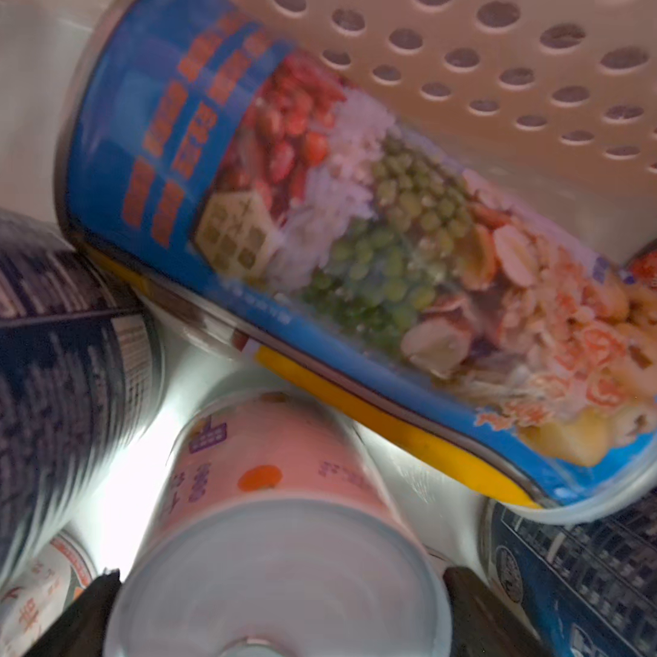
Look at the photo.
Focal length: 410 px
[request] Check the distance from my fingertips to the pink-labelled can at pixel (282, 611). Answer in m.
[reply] The pink-labelled can at pixel (282, 611) is 0.018 m away.
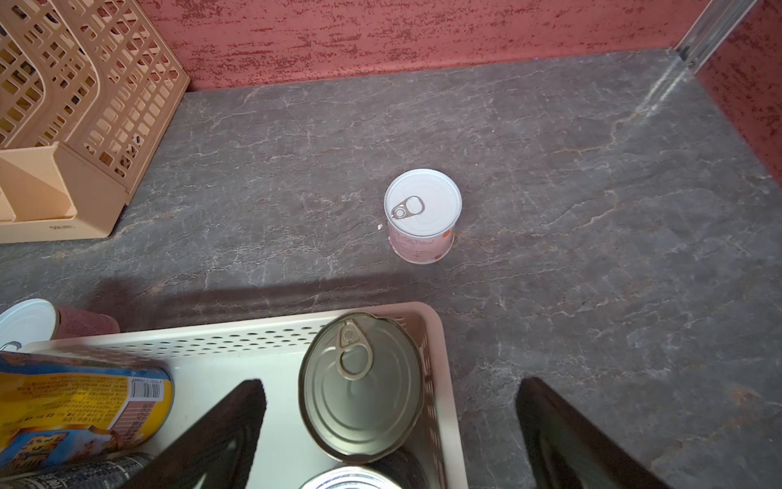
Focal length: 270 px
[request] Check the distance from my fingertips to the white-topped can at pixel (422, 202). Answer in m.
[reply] The white-topped can at pixel (422, 202) is 0.197 m away.
